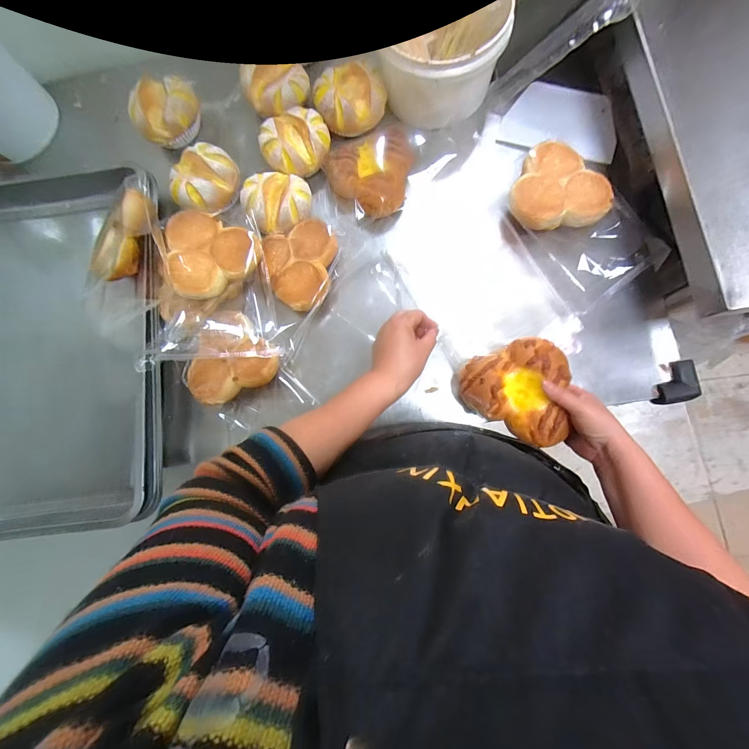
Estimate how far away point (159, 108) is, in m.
0.572
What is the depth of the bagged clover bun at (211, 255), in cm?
52.2
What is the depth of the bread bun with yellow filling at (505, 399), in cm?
44.9
